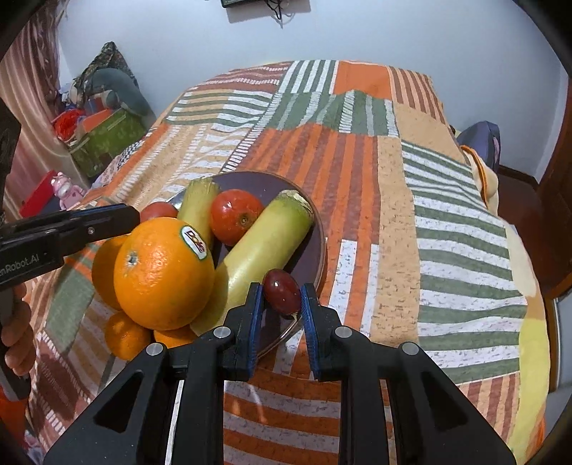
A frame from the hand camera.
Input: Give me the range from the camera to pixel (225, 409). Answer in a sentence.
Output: It's roughly 0.106 m from the lens.
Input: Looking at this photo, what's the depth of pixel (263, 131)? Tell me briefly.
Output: Somewhere near 0.300 m.
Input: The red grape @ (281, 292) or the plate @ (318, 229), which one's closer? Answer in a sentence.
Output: The nearer one is the red grape.
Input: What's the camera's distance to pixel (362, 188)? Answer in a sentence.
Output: It's roughly 0.203 m from the lens.
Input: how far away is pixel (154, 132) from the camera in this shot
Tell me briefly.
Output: Depth: 0.324 m.
